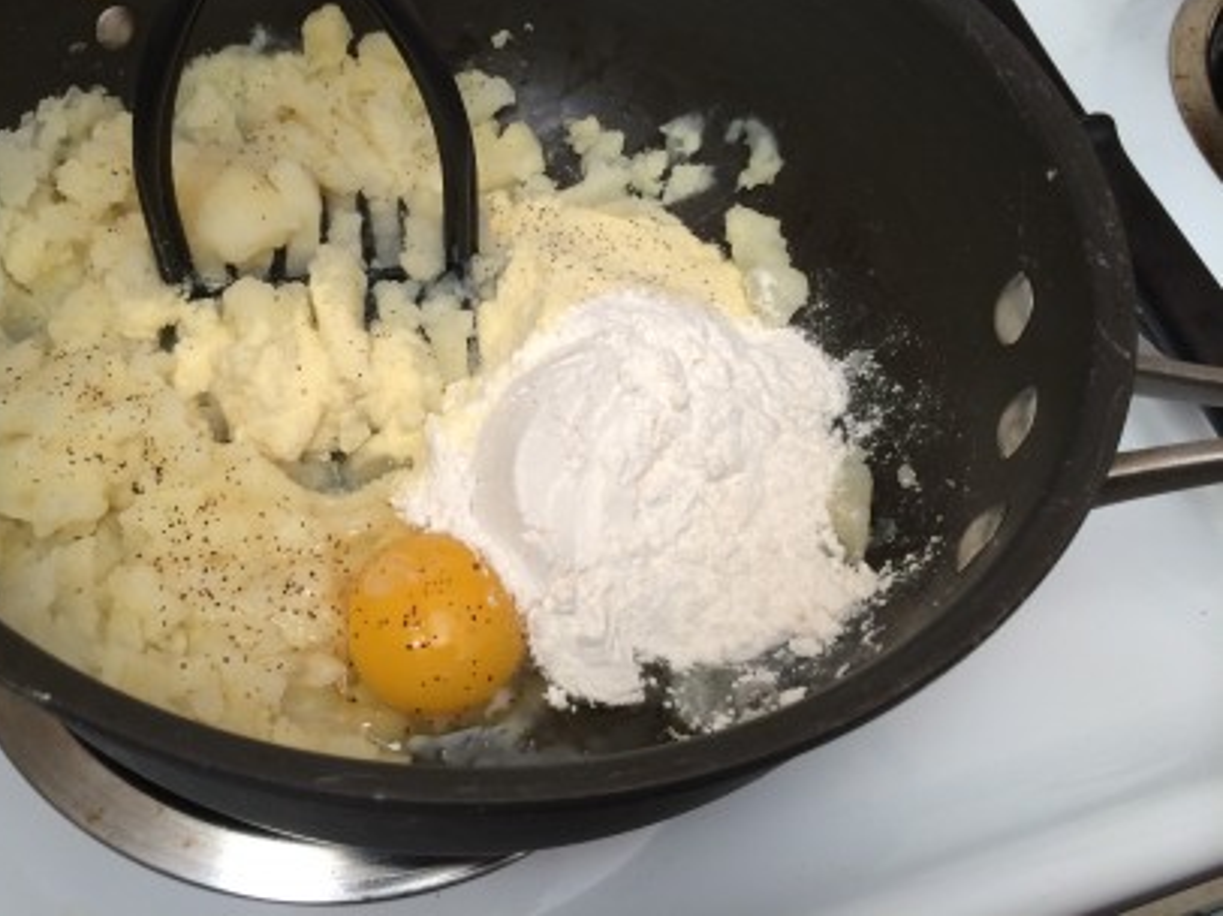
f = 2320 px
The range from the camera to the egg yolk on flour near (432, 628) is 48.6 centimetres.
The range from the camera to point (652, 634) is 50.2 centimetres.
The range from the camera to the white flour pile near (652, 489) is 51.1 centimetres.
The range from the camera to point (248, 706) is 48.2 centimetres.
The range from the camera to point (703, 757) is 40.1 centimetres.
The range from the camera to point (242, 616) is 49.6 centimetres.
